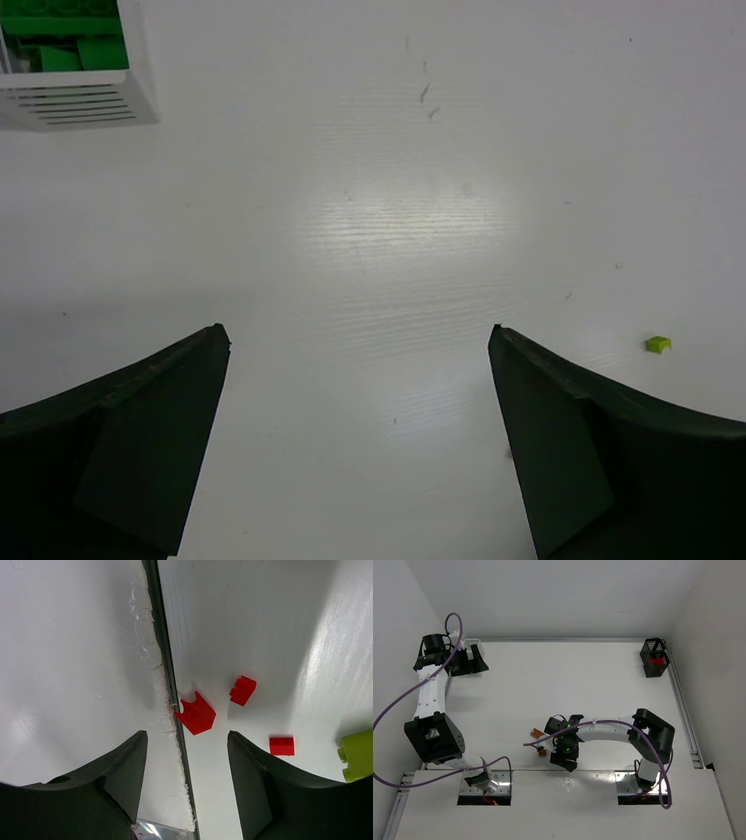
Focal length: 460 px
Compared with the jaws, the white slatted plastic bin at x=82, y=99 is off to the left.
The fingertips would draw level with the white slatted plastic bin at x=82, y=99 after a forward move of 6 in.
